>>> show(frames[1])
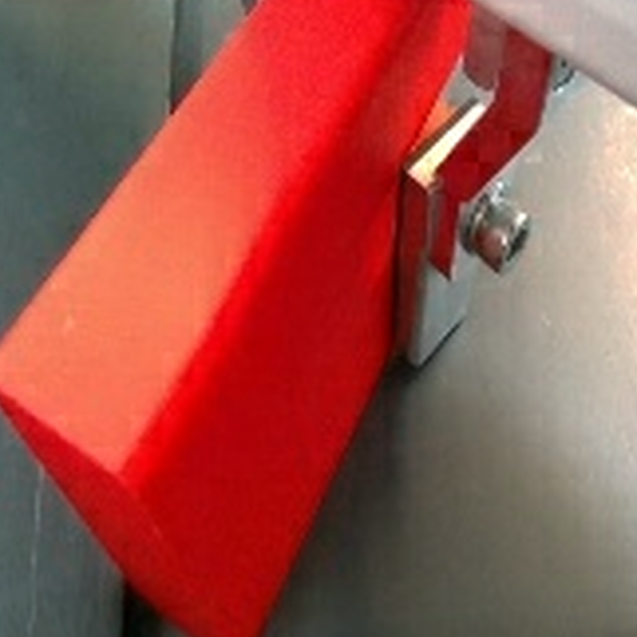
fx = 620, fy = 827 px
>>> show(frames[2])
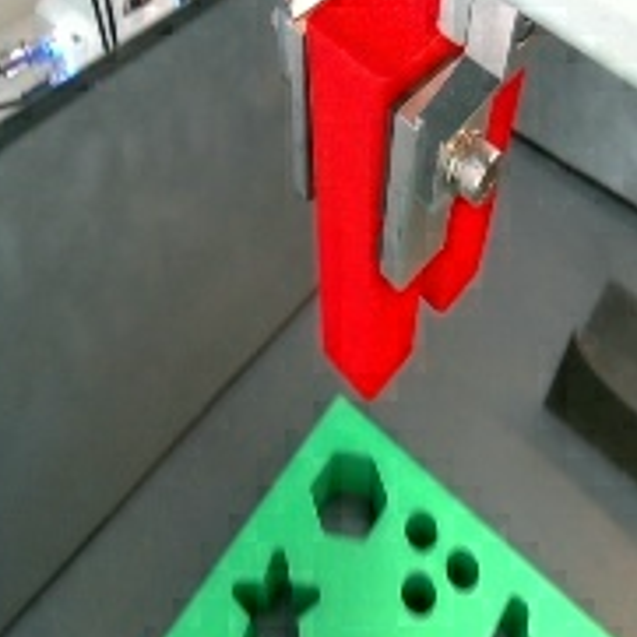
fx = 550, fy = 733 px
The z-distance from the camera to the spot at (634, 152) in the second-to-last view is 169 mm.
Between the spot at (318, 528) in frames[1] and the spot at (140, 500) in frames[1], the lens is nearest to the spot at (140, 500) in frames[1].
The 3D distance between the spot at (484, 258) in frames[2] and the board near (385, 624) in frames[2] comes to 308 mm.
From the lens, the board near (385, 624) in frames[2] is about 338 mm away.
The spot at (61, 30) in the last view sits 607 mm from the camera.
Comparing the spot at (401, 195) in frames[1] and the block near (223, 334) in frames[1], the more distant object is the spot at (401, 195) in frames[1].
